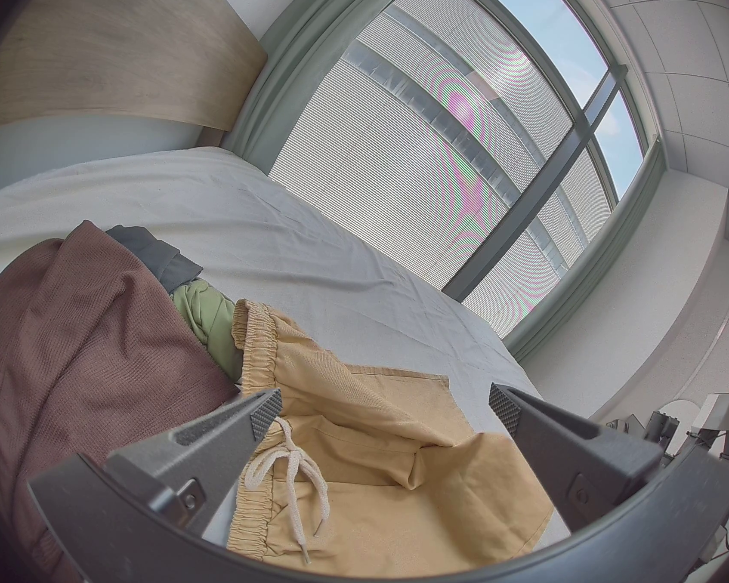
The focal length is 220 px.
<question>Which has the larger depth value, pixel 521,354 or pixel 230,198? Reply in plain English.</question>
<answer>Between pixel 230,198 and pixel 521,354, the one that lies farther from the camera is pixel 521,354.</answer>
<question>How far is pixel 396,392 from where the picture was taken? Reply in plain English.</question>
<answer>The distance between the lens and pixel 396,392 is 37.9 cm.</answer>
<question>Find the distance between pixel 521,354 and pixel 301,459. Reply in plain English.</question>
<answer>Pixel 521,354 and pixel 301,459 sit about 211.7 cm from each other.</answer>
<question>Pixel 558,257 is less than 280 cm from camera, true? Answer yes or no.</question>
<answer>yes</answer>
